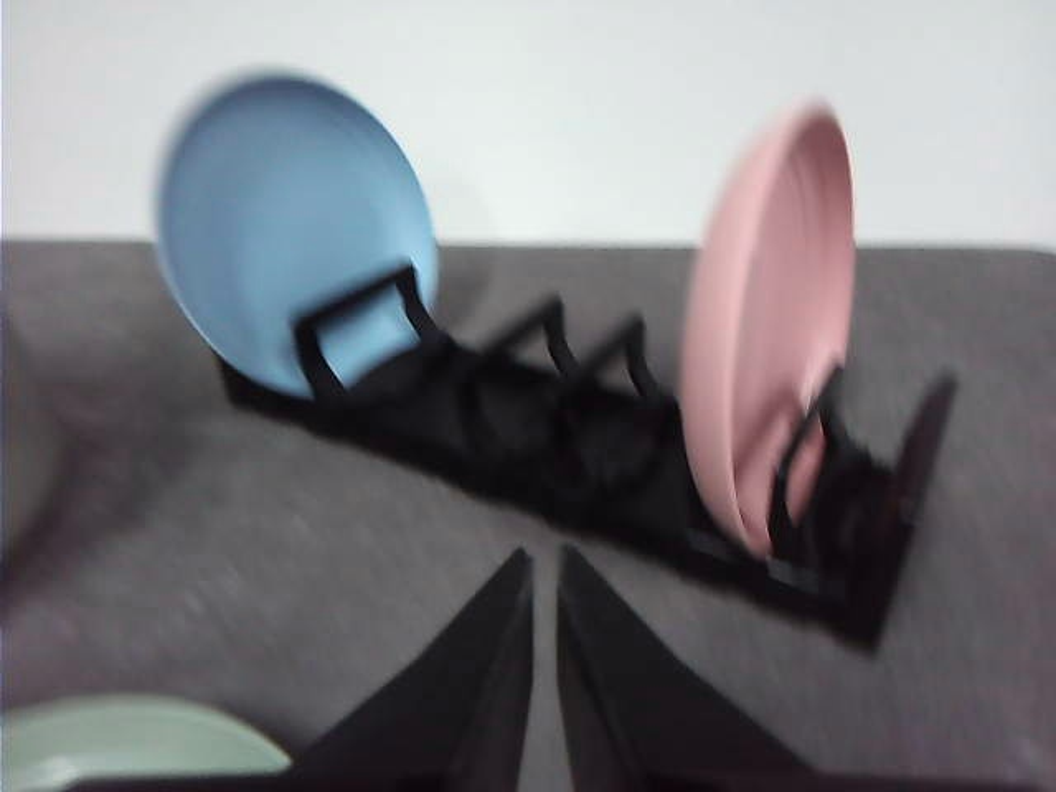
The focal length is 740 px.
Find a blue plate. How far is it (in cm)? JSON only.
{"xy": [291, 202], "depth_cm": 47.0}
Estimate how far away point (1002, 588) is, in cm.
34.6
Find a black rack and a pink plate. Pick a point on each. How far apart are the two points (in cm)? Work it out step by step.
Black rack: pixel (558, 444), depth ≈ 36.9 cm
Pink plate: pixel (771, 289), depth ≈ 36.9 cm
Difference across the image ≈ 13.0 cm
Depth difference = 36.9 − 36.9 = 0.0 cm
Total distance = √(difference across the image² + depth difference²) = √(13.0² + 0.0²) = 13.0 cm
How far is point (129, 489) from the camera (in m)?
0.411
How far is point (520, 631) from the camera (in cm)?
9.6
